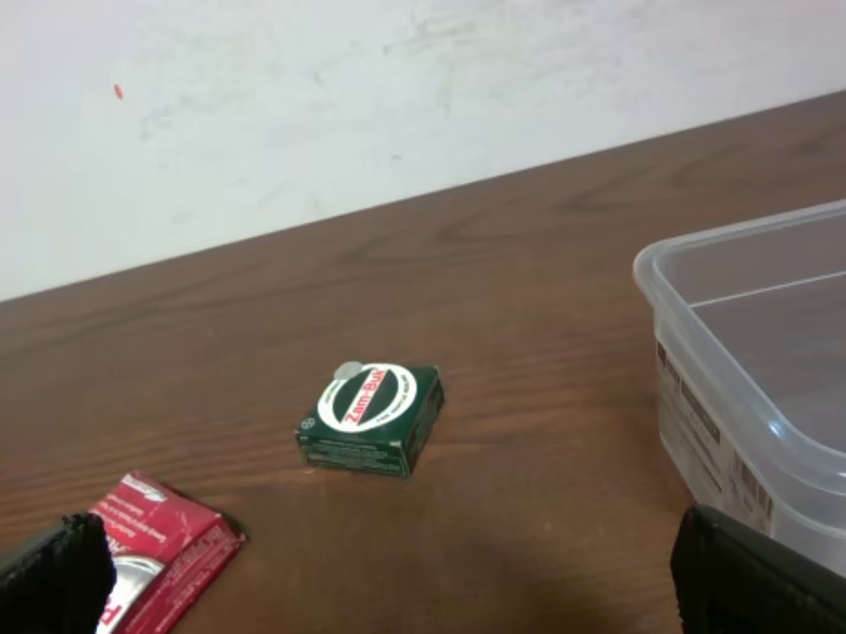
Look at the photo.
Best lateral move for the gripper to clear the red packet: right.
The side of the image the green box seen at (371, 419) must move toward to reach the red packet is the left.
The way the red packet must go, vertically in the frame, to land at the green box seen at (371, 419) is up.
